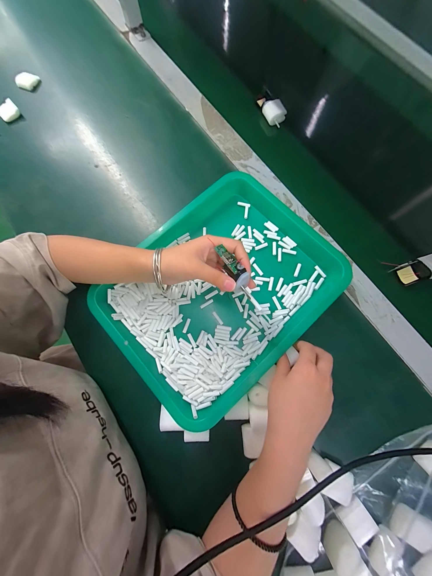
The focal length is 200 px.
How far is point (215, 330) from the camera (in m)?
0.294
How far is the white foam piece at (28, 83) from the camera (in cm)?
42.2
